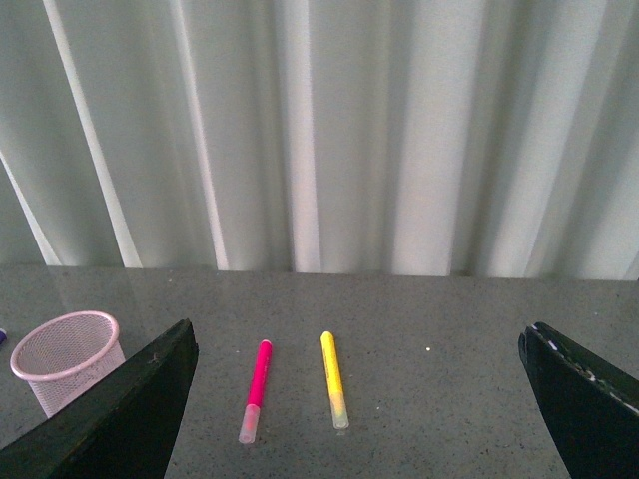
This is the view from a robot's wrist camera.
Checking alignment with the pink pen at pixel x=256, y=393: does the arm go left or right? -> left
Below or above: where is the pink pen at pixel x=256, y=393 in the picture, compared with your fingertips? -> below
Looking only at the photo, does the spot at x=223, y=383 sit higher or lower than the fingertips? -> lower
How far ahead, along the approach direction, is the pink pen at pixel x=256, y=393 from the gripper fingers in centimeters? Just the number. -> 21.3
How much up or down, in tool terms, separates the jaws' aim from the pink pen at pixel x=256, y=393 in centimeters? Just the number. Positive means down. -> +28.4
